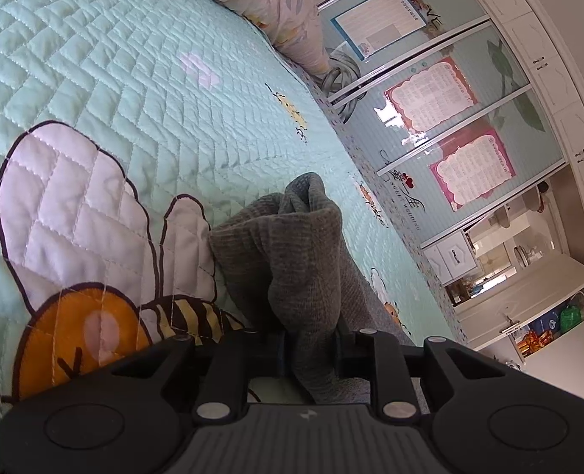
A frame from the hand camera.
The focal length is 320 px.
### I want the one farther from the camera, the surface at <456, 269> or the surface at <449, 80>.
surface at <456, 269>

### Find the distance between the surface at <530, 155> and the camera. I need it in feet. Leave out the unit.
6.4

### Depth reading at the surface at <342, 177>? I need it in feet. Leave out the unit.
1.8

